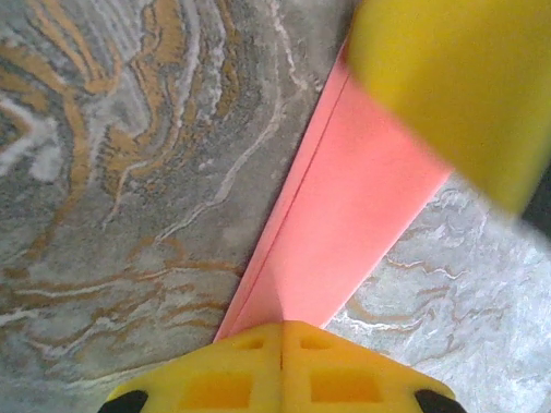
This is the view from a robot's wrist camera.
**Question:** dist point (286, 150) to point (165, 345)?
[A] 0.022 m [B] 0.040 m
**Answer:** [B]

**Question:** Need depth of point (291, 157) from the camera.
[A] 0.079 m [B] 0.050 m [C] 0.032 m [D] 0.124 m
**Answer:** [A]

**Question:** Depth of point (302, 242) from the viewer?
[A] 0.023 m [B] 0.088 m [C] 0.045 m [D] 0.172 m
**Answer:** [B]

**Question:** How far away does point (286, 150) sit from the point where this was shot?
[A] 0.044 m [B] 0.078 m
**Answer:** [B]

**Question:** Point (229, 172) is how far from the camera?
[A] 0.336 m [B] 0.071 m [C] 0.033 m [D] 0.155 m
**Answer:** [B]

**Question:** Which one is more distant from the lens: point (407, 342) or point (165, 345)?
[A] point (165, 345) [B] point (407, 342)
**Answer:** [B]

